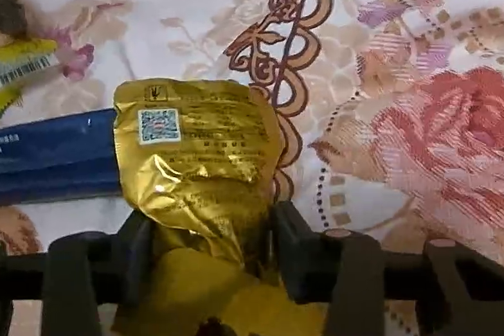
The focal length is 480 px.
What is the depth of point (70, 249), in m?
0.086
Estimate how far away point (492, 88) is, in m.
0.183
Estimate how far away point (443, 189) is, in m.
0.162
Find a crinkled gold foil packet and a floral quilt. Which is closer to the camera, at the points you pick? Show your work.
Crinkled gold foil packet: pixel (195, 145), depth ≈ 14.2 cm
Floral quilt: pixel (495, 69), depth ≈ 18.7 cm
Depths: 14.2 < 18.7
Closer to the camera: crinkled gold foil packet
